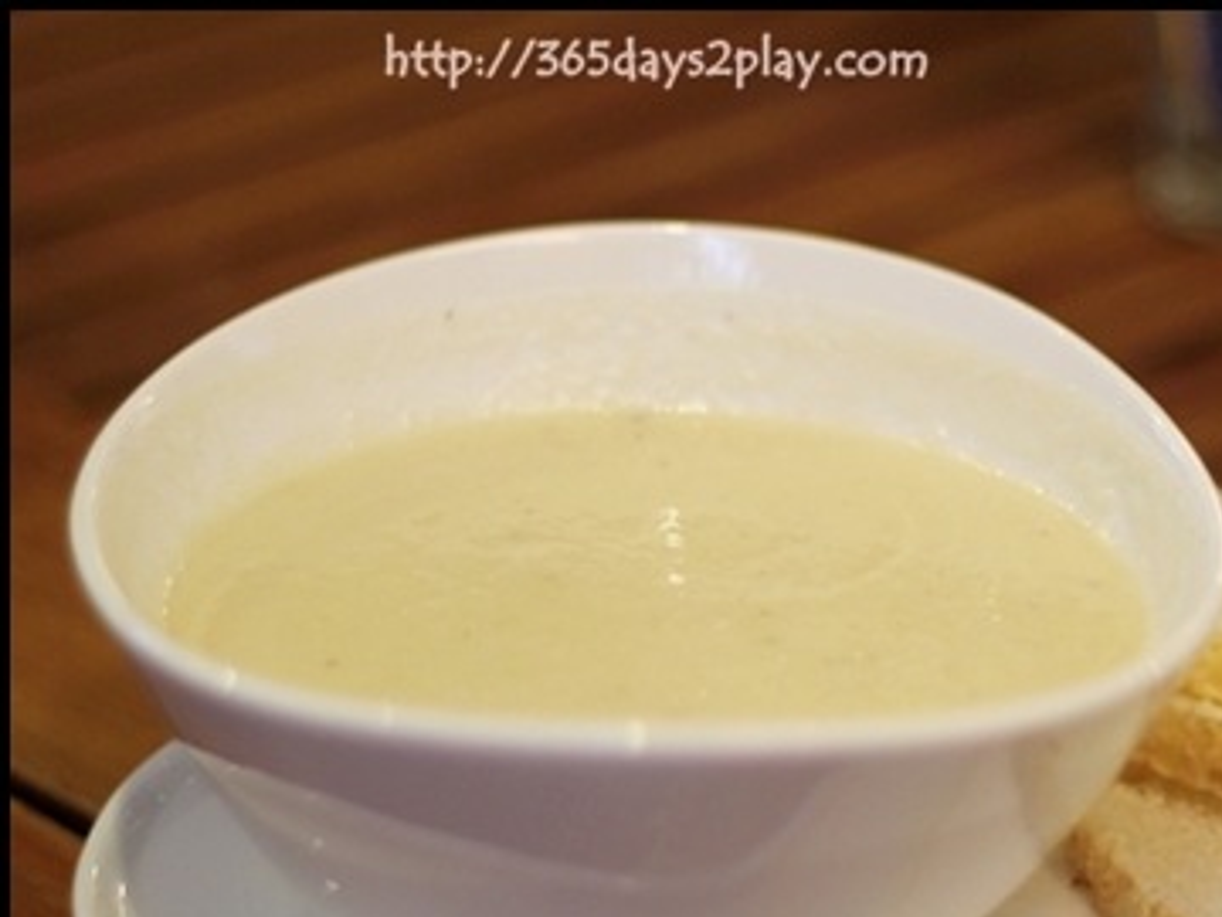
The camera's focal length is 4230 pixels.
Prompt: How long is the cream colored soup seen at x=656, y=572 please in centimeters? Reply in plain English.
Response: The overall length of the cream colored soup seen at x=656, y=572 works out to 12.1 centimeters.

